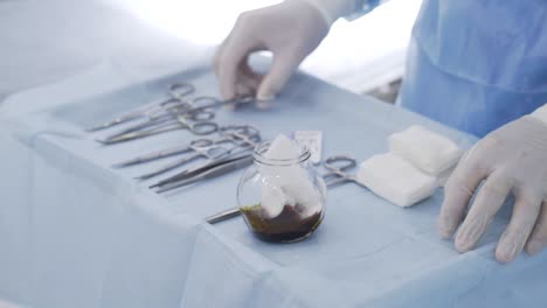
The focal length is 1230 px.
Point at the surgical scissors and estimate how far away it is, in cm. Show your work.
Pixel: (330, 181)
Edge pixels: (207, 222), (355, 165)
Span in the image = sqrt((355 - 207)^2 + (222 - 165)^2) = 159 px
True span ≈ 16.7 cm
Depth = focal length * true span / span in the image = 1230 * 16.7 / 159 = 129.2 cm
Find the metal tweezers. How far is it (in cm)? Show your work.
Pixel: (205, 172)
Edge pixels: (150, 187), (251, 156)
Span in the image = sqrt((251 - 150)^2 + (187 - 156)^2) = 106 px
True span ≈ 11.0 cm
Depth = focal length * true span / span in the image = 1230 * 11.0 / 106 = 127.6 cm
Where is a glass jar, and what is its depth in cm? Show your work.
Pixel: (282, 196)
Edge pixels: (268, 141), (292, 240)
Span in the image = sqrt((292 - 268)^2 + (240 - 141)^2) = 102 px
True span ≈ 9.6 cm
Depth = focal length * true span / span in the image = 1230 * 9.6 / 102 = 115.8 cm
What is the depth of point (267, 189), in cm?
115.1
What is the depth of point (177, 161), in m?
1.302
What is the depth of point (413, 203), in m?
1.226
